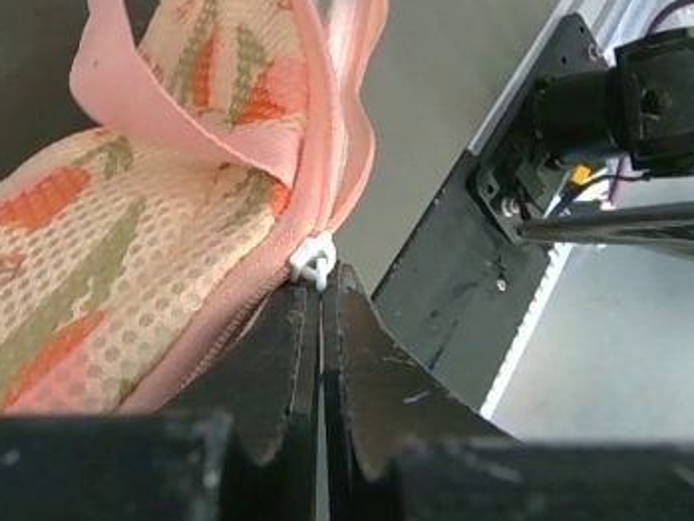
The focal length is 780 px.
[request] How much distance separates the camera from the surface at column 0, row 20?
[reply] 30.7 centimetres
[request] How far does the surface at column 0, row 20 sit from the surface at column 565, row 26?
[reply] 42.8 centimetres
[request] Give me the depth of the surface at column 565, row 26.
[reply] 58.9 centimetres
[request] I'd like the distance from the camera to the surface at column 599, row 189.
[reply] 60.9 centimetres
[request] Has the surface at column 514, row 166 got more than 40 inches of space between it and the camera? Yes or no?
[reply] no
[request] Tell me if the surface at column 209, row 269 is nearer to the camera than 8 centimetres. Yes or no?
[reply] no
